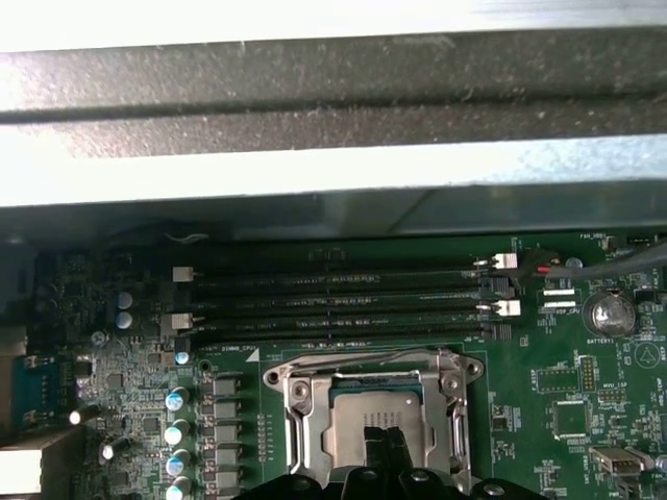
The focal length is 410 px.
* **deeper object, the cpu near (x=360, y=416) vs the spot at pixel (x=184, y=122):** the cpu near (x=360, y=416)
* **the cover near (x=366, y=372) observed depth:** 19.0 cm
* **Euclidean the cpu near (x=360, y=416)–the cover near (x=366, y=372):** 1.9 cm
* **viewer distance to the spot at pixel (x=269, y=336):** 19.3 cm
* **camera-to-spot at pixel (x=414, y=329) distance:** 19.2 cm
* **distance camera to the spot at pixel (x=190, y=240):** 17.9 cm
